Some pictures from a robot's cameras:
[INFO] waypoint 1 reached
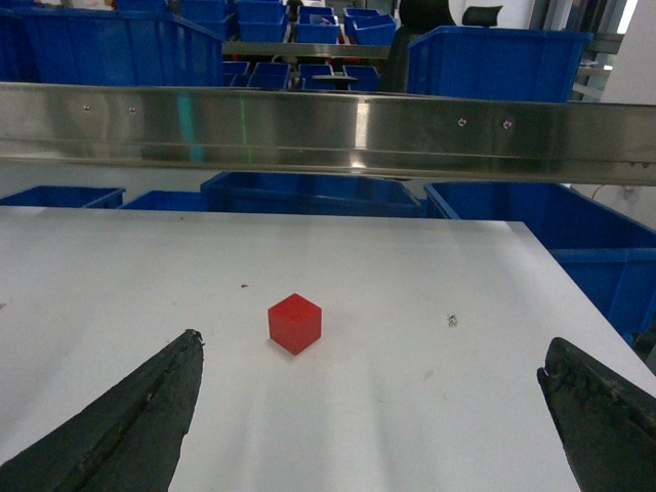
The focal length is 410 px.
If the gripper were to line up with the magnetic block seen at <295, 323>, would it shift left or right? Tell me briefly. Left, that's it.
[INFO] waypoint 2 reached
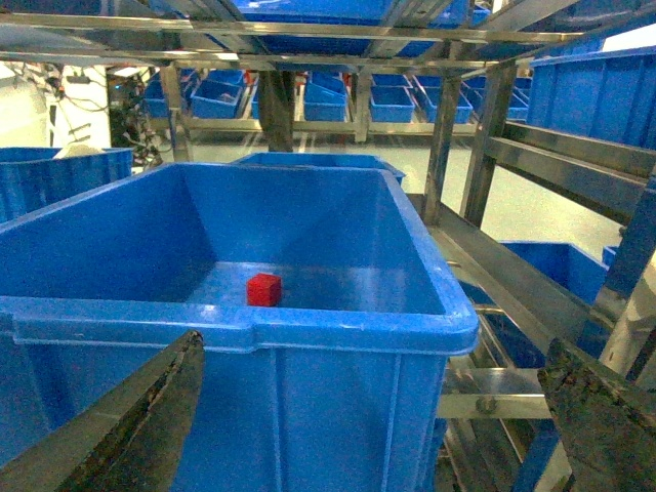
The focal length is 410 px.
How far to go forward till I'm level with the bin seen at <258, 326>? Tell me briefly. Roughly 84 mm.
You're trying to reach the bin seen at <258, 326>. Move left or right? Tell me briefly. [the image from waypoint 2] Confirmed: left.
